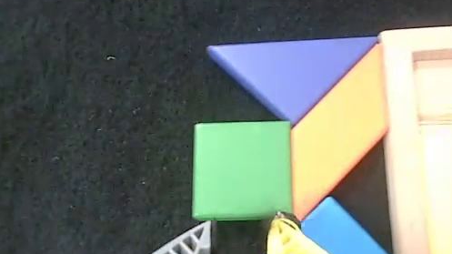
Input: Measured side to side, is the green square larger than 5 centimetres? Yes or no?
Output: no
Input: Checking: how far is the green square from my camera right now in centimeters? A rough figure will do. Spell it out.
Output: fifteen centimetres
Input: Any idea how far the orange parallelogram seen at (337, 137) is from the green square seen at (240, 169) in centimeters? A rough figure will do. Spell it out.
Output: four centimetres
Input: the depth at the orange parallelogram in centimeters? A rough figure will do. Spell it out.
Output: fifteen centimetres
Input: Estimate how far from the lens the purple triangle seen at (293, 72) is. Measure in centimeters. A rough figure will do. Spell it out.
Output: sixteen centimetres
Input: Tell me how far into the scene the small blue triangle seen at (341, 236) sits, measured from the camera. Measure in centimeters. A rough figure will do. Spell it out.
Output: fourteen centimetres
